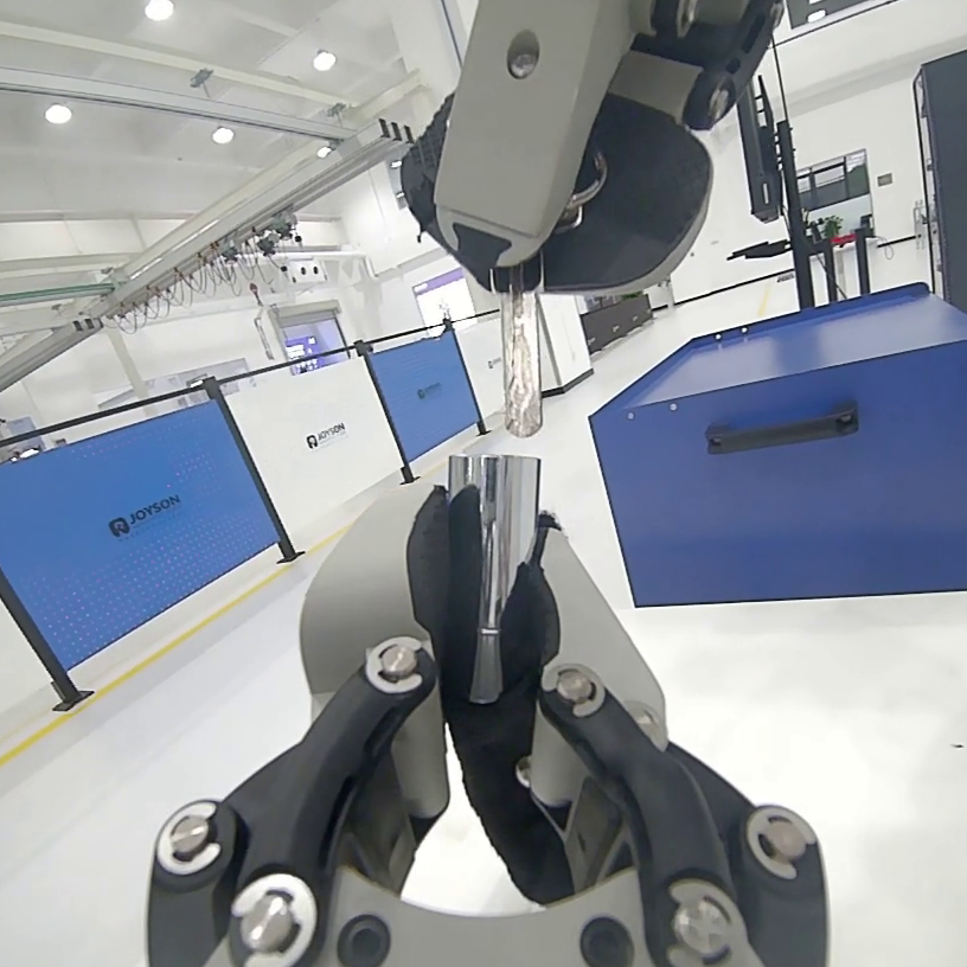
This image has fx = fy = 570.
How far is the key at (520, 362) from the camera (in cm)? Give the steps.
True size ≈ 2.9 cm
Edges: (518, 293), (523, 437)
Size in the image = √((523 - 518)² + (437 - 293)²) = 144 px
Depth = focal length · true size / size in the image = 570 · 2.9 / 144 = 11.5 cm
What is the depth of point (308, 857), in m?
0.066
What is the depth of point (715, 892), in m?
0.061
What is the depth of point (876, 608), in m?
0.523
